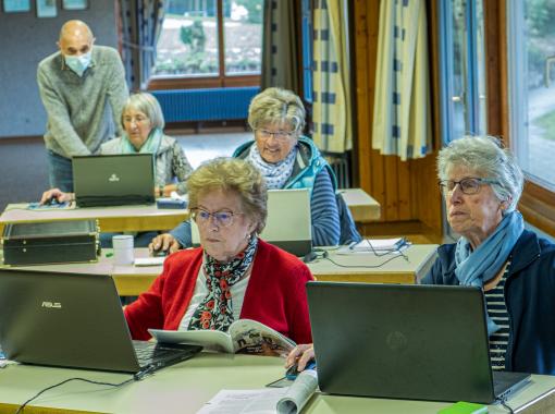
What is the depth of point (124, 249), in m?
6.031
